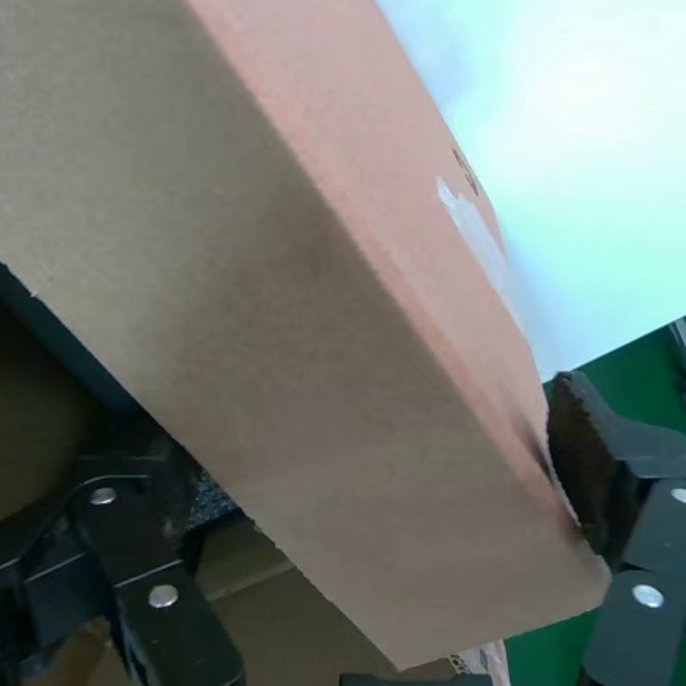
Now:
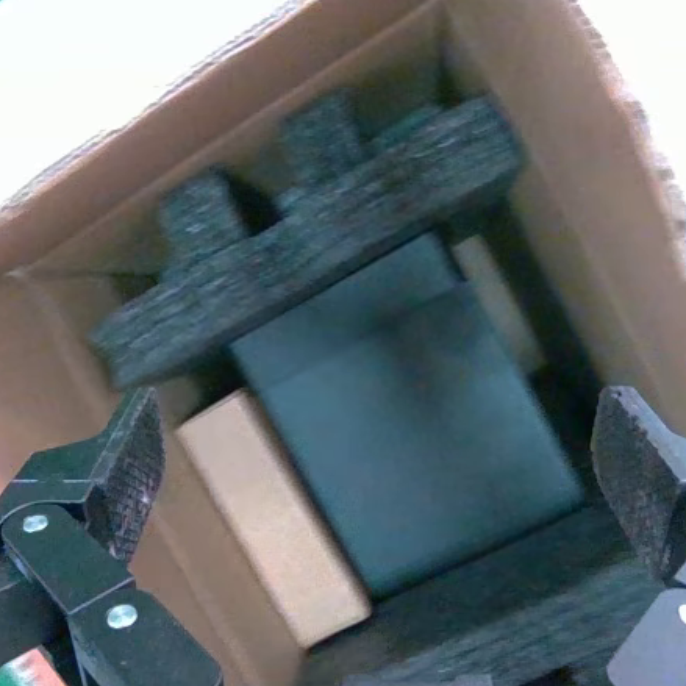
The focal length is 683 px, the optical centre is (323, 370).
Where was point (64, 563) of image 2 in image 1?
on the gripper
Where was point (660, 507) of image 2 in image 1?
on the gripper
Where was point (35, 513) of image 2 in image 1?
on the gripper
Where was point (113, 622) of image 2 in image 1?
on the gripper
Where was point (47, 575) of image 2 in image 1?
on the gripper
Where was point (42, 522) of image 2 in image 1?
on the gripper
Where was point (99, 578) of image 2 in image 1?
on the gripper
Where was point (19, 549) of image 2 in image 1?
on the gripper
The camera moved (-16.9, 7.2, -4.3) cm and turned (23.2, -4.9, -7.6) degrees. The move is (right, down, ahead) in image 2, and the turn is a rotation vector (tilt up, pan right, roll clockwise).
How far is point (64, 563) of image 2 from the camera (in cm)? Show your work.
Same point in image 1: it moves with the camera, so can't triangulate
Estimated depth ≈ 9.7 cm
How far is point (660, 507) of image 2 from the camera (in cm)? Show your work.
Same point in image 1: it moves with the camera, so can't triangulate
Estimated depth ≈ 12.3 cm
